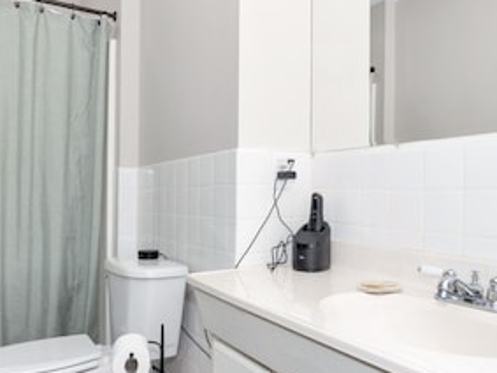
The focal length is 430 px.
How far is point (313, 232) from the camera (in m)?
1.330
